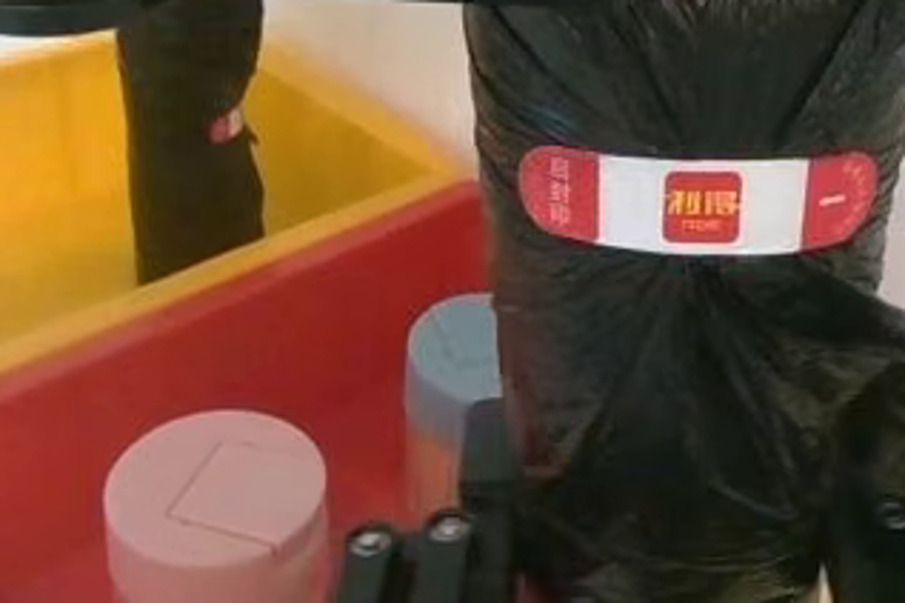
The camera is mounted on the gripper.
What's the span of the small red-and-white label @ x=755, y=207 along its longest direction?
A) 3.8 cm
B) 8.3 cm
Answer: A)
